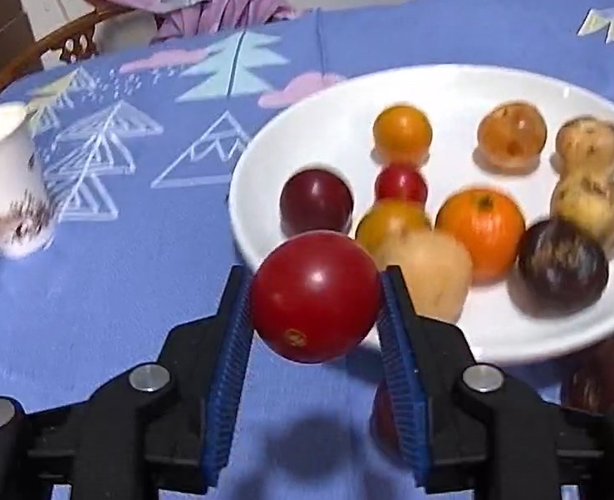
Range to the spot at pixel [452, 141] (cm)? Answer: That's 33.1 centimetres.
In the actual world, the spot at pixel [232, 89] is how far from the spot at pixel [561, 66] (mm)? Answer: Estimated: 305 millimetres.
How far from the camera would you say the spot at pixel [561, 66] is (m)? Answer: The camera is 0.405 metres from the spot at pixel [561, 66].
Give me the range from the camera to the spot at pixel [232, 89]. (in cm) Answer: The spot at pixel [232, 89] sits about 43.6 centimetres away.
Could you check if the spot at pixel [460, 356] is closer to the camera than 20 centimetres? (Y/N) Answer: Y.
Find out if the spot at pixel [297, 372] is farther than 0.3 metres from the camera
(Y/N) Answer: N.
